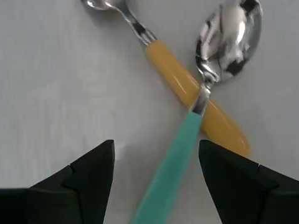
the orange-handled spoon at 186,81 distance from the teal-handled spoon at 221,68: 1.0 in
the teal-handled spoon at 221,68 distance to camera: 5.6 in
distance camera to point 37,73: 6.6 in
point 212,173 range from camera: 3.6 in
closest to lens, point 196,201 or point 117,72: Point 196,201
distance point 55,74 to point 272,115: 7.0 in
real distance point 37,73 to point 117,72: 2.7 in
